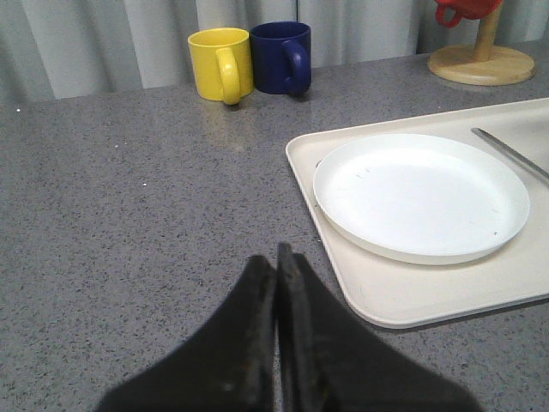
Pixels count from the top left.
Input: Does the gap between the lens and the spot at pixel column 462, row 336 exceed 700 mm? Answer yes or no.
Output: No.
Input: Along the viewing direction, how far away is the spot at pixel column 436, row 179? In mm, please.
Output: 414
Input: What's the front-to-back distance from the spot at pixel column 165, row 251 to the spot at pixel column 8, row 166, relative to the camera? In mm, please.
Output: 140
Input: Q: distance between the spot at pixel column 462, row 336 and the spot at pixel column 165, row 251? In mm, please.
Output: 237
Input: How far away from the viewer does the spot at pixel column 419, row 140 sit? In mm, please.
Output: 455
Input: The spot at pixel column 8, row 166 to the spot at pixel column 436, row 179, how far? In mm, please.
Output: 482
